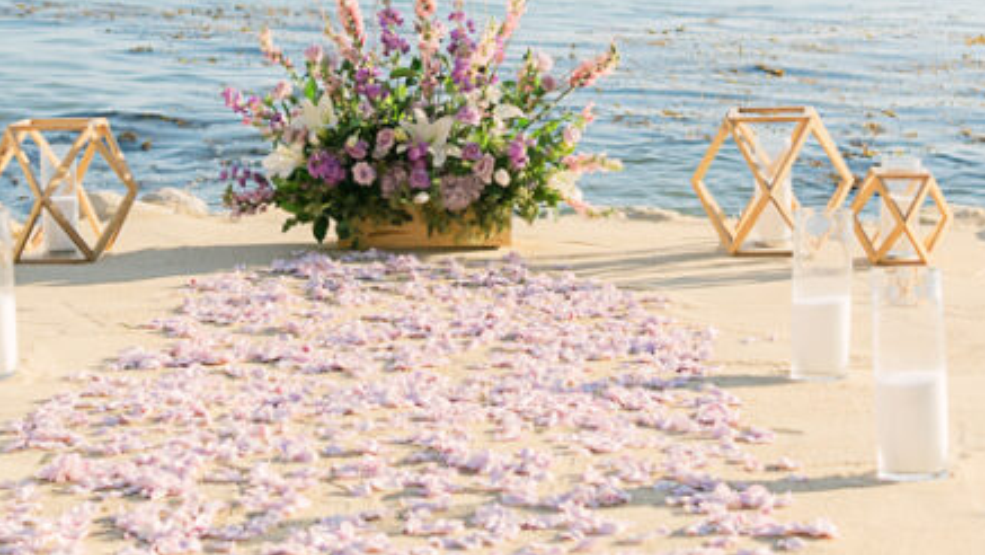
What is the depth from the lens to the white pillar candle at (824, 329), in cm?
779.7
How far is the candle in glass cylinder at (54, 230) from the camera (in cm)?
1053.9
